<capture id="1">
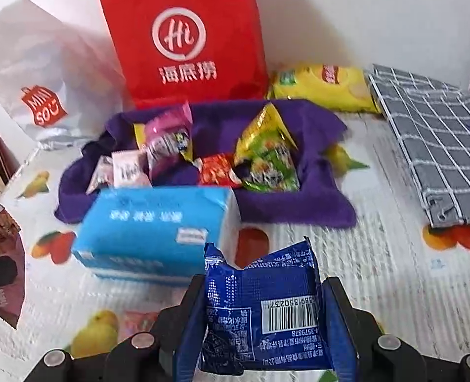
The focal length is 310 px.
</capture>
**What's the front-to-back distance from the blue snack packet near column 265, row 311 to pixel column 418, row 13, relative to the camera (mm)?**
Approximately 323 millimetres.

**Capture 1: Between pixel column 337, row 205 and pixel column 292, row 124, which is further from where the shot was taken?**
Pixel column 292, row 124.

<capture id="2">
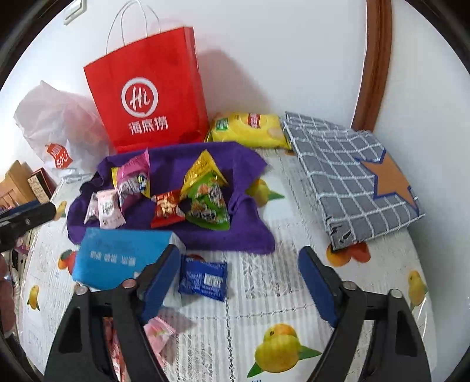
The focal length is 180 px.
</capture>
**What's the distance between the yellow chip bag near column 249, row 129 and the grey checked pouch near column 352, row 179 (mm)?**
238 millimetres or so.

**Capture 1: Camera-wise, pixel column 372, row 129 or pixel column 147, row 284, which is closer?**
It looks like pixel column 147, row 284 is nearer.

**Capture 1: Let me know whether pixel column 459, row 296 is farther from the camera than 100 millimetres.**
Yes

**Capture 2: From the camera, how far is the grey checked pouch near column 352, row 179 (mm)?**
295 millimetres, roughly.

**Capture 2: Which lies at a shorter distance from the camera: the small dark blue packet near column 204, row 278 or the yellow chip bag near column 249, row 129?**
The small dark blue packet is closer.

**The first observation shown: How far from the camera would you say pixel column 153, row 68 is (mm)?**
453 millimetres or so.

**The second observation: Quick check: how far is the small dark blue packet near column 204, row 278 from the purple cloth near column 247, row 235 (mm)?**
~75 millimetres

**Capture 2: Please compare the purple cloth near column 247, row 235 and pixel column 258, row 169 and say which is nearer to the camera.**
The purple cloth near column 247, row 235.

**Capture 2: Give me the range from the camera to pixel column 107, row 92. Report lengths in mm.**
I'd say 242 millimetres.

